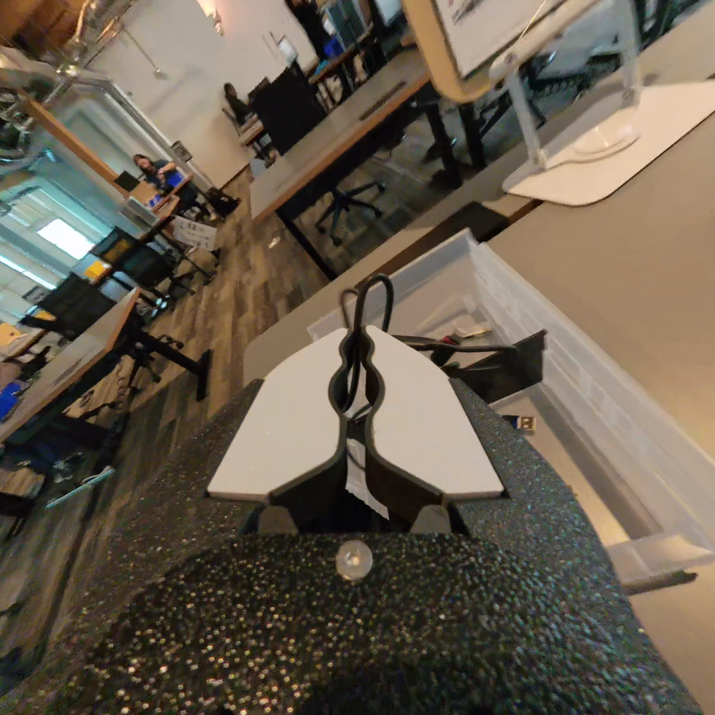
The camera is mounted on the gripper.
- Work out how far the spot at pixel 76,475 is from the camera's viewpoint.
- 258.0 cm
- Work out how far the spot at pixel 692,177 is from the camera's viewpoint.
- 32.6 cm
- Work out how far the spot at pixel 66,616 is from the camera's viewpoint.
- 169.8 cm
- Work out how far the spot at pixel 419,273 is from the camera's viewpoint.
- 34.0 cm
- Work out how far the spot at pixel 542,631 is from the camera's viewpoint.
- 4.2 cm
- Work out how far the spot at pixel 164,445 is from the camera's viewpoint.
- 215.4 cm
